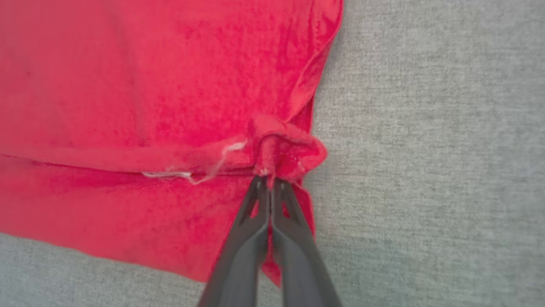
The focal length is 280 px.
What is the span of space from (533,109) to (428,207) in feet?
0.174

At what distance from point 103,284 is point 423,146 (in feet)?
0.544

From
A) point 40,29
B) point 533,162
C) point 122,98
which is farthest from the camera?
point 40,29

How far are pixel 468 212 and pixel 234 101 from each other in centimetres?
10.6

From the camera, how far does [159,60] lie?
0.492 feet

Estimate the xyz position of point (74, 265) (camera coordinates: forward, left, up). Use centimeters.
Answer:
(14.4, 11.0, -6.2)

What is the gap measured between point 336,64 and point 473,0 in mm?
62

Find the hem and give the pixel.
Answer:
(289, 152)

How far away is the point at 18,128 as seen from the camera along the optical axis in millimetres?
175

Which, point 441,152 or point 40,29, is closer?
point 441,152

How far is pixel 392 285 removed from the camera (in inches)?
4.05

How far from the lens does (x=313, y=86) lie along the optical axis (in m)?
0.123

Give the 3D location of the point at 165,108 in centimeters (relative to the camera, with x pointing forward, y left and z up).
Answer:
(14.2, 5.6, 2.4)

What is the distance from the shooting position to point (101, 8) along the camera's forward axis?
17.5 centimetres

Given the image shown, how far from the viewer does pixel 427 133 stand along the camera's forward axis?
0.363 ft

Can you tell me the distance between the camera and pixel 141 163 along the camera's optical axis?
0.446 ft

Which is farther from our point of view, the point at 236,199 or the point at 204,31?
the point at 204,31

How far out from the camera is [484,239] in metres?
0.098
